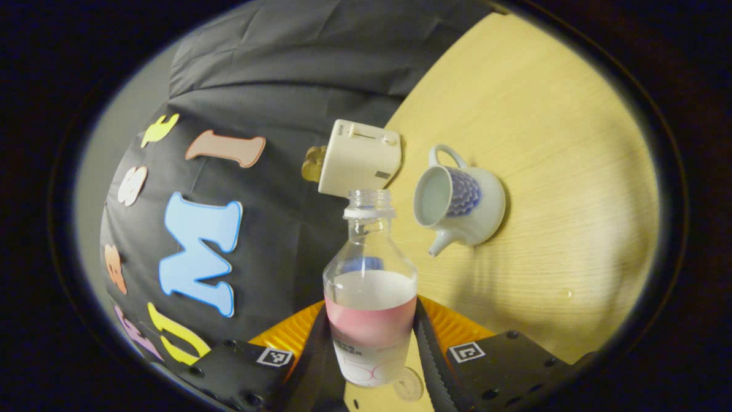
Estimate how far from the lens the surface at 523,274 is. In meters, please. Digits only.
0.118
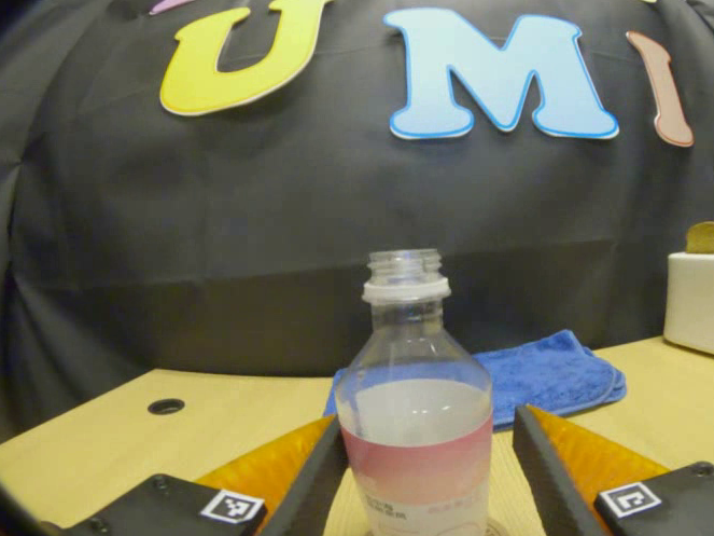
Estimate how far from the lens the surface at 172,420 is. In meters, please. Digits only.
0.389
